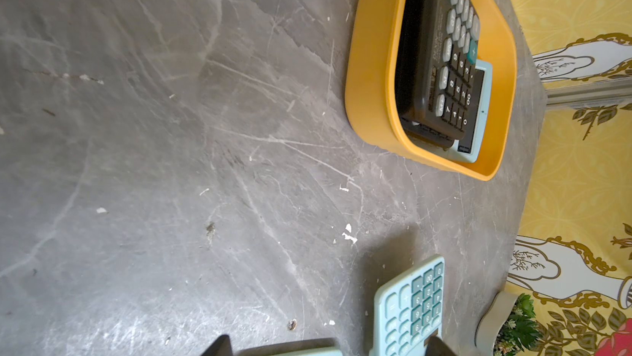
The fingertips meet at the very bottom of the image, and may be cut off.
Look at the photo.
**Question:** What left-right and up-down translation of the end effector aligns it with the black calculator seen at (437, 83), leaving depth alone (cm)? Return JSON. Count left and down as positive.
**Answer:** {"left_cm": -9.5, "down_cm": -7.7}

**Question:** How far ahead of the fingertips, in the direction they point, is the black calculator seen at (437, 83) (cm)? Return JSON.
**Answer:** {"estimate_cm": 17.3}

